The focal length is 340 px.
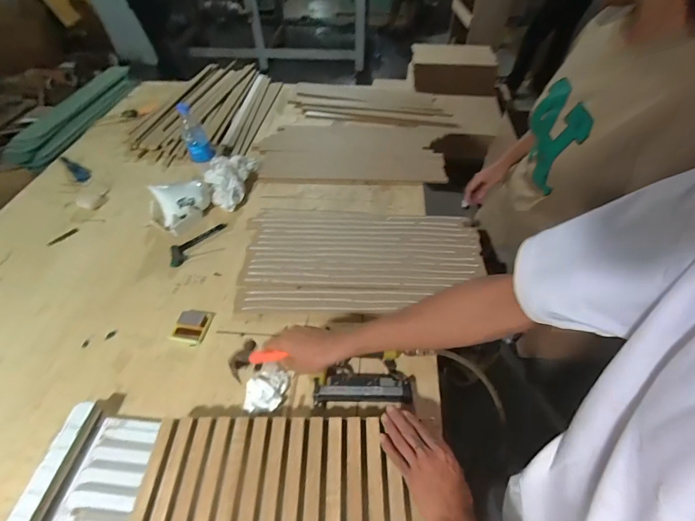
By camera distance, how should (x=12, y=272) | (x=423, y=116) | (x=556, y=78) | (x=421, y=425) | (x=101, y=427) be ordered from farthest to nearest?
(x=423, y=116), (x=12, y=272), (x=556, y=78), (x=101, y=427), (x=421, y=425)

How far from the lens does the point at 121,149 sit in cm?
116.8

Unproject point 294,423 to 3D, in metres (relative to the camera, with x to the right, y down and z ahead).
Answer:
(-0.086, 0.263, 0.547)

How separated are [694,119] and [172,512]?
2.936 feet

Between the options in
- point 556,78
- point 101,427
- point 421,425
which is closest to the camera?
point 421,425

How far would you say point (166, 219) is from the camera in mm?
893

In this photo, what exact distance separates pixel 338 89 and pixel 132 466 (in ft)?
4.478

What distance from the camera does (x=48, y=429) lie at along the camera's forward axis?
1.969 ft

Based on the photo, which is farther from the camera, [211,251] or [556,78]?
[211,251]

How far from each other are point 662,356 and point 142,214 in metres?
1.097

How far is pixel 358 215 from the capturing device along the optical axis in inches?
36.68

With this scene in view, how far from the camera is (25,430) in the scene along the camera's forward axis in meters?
0.599

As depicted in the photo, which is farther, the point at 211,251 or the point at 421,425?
the point at 211,251

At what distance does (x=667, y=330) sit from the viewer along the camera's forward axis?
0.250m

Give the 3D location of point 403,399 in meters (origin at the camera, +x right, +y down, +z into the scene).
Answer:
(0.098, 0.246, 0.597)

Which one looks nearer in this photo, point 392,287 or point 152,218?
point 392,287

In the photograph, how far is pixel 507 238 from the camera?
3.294 ft

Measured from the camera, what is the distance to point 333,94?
1353mm

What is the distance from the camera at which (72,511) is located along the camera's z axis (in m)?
0.507

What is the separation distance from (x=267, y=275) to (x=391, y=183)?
0.470 meters

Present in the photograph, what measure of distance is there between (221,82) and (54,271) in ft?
3.786

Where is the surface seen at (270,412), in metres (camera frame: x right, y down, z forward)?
(-0.136, 0.270, 0.600)

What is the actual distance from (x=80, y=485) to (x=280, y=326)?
39.5cm
